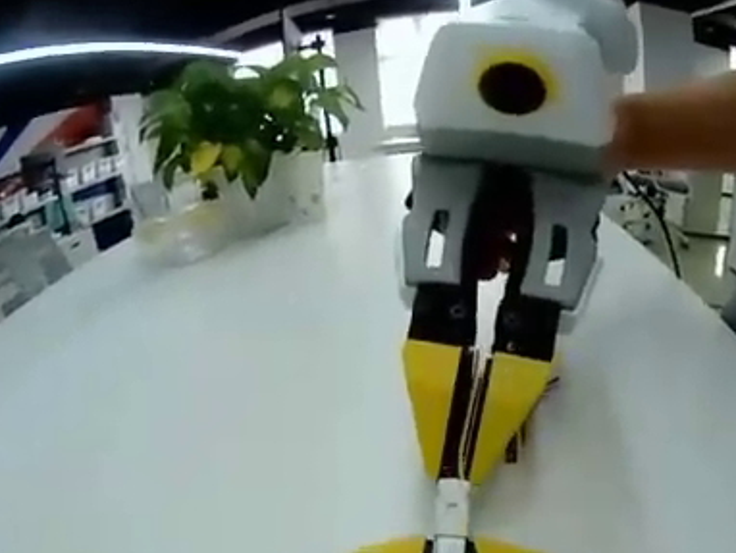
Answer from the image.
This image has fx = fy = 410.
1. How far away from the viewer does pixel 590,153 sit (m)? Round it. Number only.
0.13
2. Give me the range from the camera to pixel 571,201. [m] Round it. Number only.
0.15
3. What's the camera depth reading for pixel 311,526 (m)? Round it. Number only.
0.15
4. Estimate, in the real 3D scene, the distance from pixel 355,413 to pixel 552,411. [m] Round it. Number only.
0.11
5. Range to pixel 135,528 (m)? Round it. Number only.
0.15
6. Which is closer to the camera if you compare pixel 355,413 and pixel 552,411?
pixel 552,411
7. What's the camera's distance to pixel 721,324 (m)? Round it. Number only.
0.22
